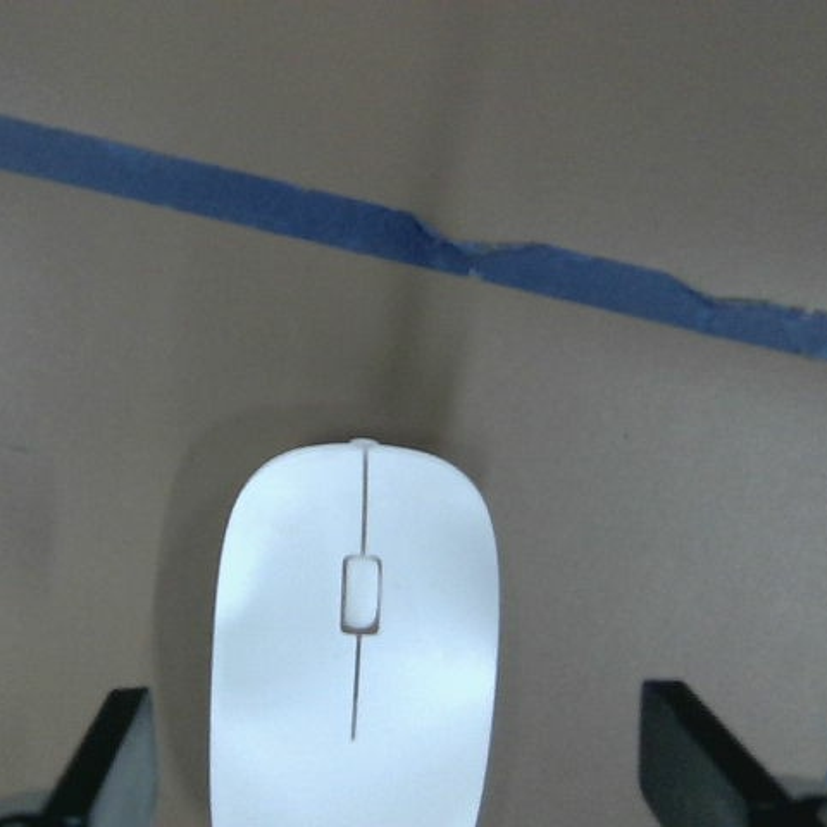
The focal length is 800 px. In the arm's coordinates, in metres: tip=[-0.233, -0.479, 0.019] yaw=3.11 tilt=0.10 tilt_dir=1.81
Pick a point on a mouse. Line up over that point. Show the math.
Mouse: at (357, 602)
Going straight down, the gripper lands at: (391, 701)
Gap right in the picture ≈ -0.007 m
Gap up in the picture ≈ 0.021 m
Picture right, in the arm's axes = (cos(yaw), sin(yaw)) = (cos(3.11), sin(3.11)) = (-1.000, 0.032)
Picture up, in the arm's axes = (-sin(yaw), cos(yaw)) = (-0.032, -1.000)
Move = gap right × picture right + gap up × picture up = -0.007 × (-1.000, 0.032) + 0.021 × (-0.032, -1.000) = (0.006, -0.021) m
New position = tip + move = (-0.233, -0.479) + (0.006, -0.021) = (-0.227, -0.500) m
Distance to move = √(0.006² + (-0.021)²) = 0.022 m
Lined up before moving (within 0.02 m)? 0.022 ≥ 0.02, so no
